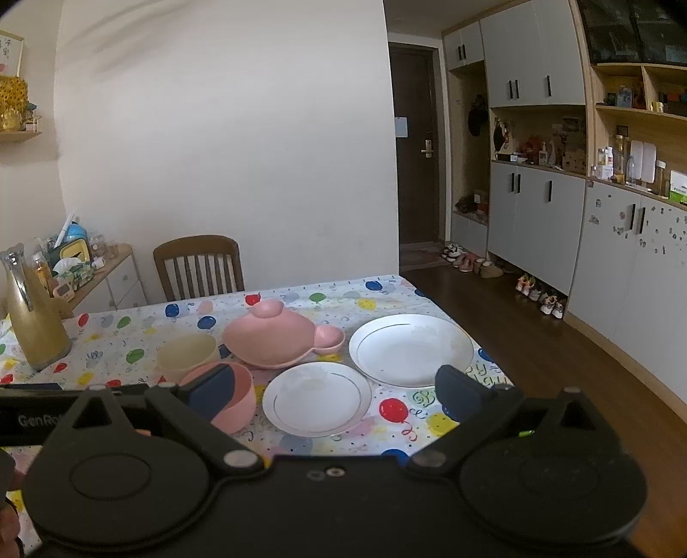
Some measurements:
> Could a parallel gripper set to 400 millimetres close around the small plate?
yes
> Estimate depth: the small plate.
452 millimetres
